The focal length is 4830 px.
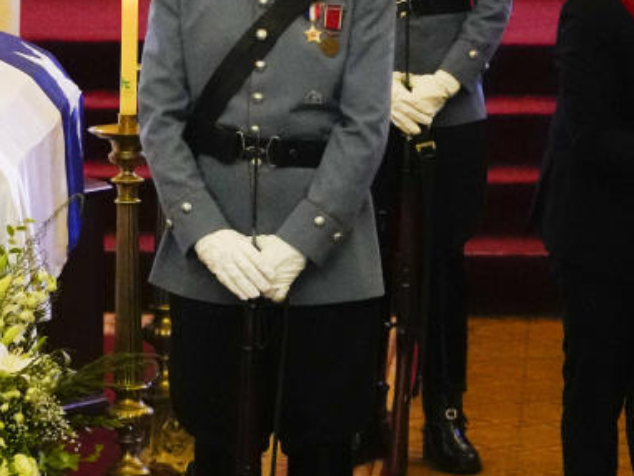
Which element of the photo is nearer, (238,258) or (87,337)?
(238,258)

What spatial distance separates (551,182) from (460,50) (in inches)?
64.2

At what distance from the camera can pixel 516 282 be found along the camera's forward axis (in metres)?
15.2

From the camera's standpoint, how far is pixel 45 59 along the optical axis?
11818mm

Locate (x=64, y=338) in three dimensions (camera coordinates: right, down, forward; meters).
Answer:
(-0.65, 0.26, 12.33)

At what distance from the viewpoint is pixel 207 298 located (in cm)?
866

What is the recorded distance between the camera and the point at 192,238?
338 inches

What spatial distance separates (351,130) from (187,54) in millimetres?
354

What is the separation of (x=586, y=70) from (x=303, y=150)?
115 cm

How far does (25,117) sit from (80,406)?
3.62ft

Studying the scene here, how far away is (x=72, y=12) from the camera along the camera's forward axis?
57.1 feet

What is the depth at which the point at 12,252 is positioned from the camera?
32.1 ft

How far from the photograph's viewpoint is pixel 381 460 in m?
12.1

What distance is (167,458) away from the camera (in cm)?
1152

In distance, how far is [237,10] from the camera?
8.75m

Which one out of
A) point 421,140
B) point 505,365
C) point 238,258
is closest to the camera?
point 238,258

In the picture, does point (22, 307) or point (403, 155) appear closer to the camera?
point (22, 307)

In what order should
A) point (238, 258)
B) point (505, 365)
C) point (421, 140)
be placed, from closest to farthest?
point (238, 258) → point (421, 140) → point (505, 365)

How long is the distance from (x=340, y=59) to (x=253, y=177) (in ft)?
0.88

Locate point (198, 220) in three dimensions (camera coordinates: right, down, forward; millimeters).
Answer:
(-210, -31, 8584)

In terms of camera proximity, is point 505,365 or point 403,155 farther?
point 505,365

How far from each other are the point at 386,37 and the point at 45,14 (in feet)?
28.4

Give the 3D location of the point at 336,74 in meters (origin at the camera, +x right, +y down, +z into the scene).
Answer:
(0.04, -0.30, 8.76)
